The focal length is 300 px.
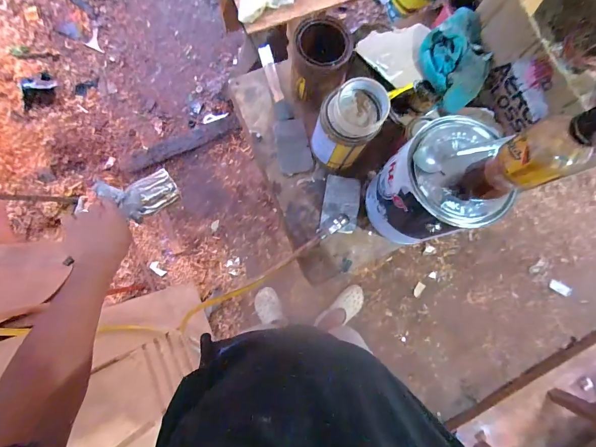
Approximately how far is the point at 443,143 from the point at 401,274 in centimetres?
96.6

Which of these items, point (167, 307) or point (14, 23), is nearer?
point (167, 307)

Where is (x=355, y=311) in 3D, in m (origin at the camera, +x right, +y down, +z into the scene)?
(0.237, 0.362, 1.238)

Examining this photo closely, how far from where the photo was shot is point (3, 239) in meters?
1.09

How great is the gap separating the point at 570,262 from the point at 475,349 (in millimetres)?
580

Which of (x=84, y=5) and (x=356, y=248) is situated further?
(x=84, y=5)

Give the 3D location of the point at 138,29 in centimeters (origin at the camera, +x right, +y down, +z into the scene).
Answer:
(-76.0, -92.7, 144.0)

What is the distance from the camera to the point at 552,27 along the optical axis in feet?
2.20

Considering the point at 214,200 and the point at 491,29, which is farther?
the point at 214,200

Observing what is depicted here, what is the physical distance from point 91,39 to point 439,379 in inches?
85.62

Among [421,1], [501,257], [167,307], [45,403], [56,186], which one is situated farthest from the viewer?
[501,257]

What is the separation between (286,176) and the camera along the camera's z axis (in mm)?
607

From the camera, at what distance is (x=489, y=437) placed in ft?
3.89

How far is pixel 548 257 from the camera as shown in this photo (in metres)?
1.32

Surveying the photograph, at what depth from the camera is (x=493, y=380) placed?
1.25 m

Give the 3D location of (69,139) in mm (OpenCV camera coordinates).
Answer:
(-1009, -371, 1330)

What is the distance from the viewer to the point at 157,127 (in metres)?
1.40

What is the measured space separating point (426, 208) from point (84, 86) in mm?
1644

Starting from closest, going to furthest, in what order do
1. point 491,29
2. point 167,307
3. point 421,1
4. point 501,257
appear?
point 491,29 → point 421,1 → point 167,307 → point 501,257

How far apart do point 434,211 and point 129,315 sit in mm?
1026

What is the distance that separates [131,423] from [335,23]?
1.04 metres

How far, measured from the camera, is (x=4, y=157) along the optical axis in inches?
50.32

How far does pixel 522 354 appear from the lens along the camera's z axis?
1.30m
